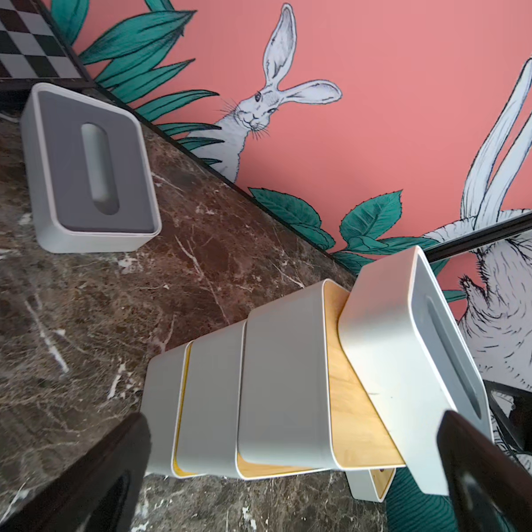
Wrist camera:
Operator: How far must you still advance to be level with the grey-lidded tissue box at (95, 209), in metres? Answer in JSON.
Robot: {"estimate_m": 0.277}
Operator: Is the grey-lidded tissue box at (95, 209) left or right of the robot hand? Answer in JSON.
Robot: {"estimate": "left"}
